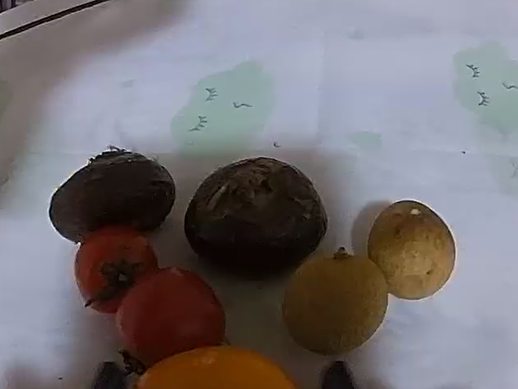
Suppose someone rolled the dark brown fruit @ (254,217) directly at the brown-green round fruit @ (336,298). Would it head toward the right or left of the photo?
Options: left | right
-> right
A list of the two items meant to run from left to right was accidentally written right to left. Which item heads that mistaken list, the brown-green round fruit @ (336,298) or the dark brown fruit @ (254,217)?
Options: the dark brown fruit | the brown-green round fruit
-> the brown-green round fruit
